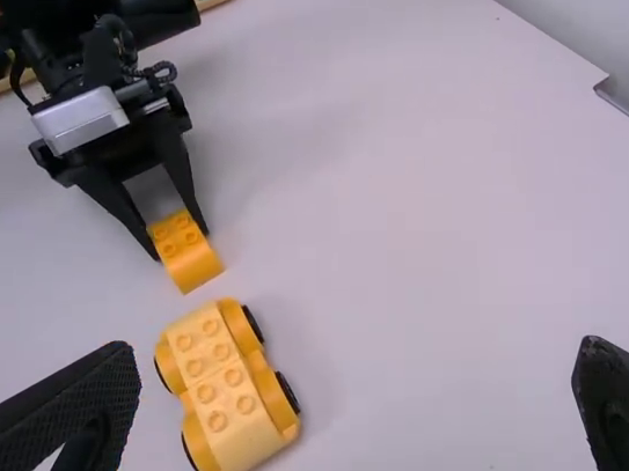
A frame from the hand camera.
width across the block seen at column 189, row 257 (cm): 3.2
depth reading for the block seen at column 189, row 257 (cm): 30.7
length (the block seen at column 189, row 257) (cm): 5.4
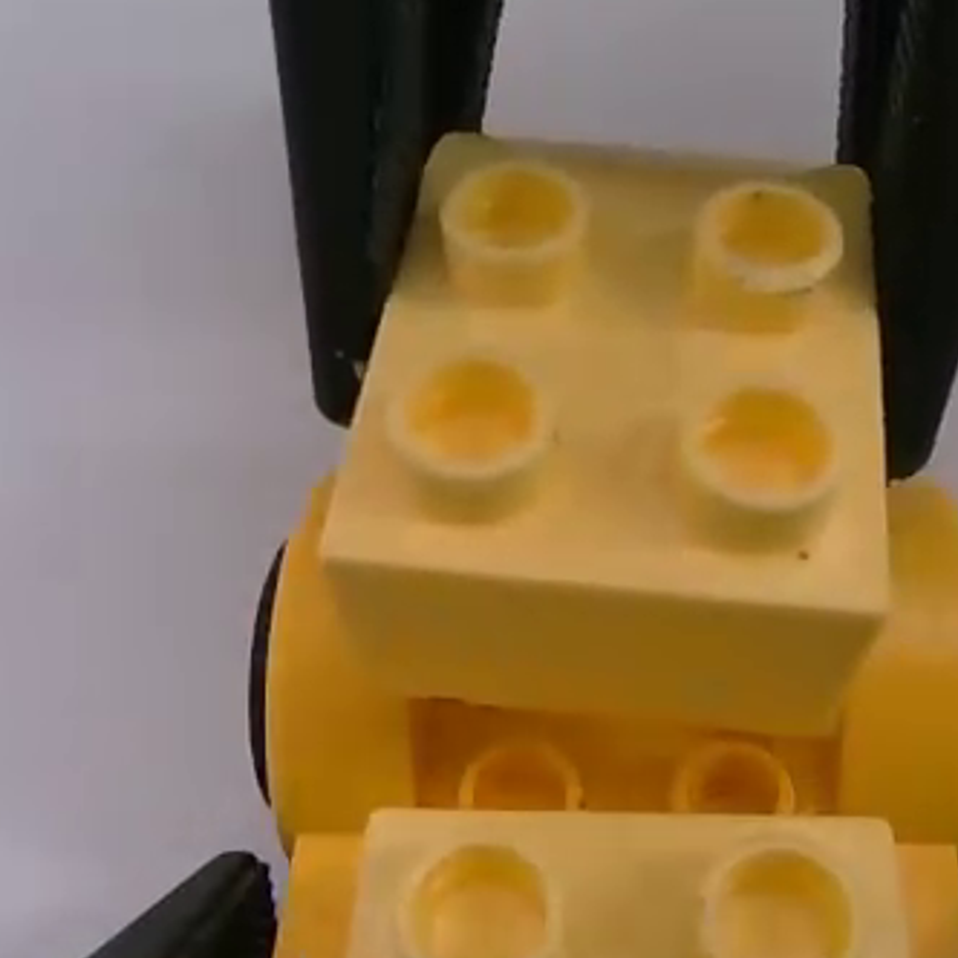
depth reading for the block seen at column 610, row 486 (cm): 6.9
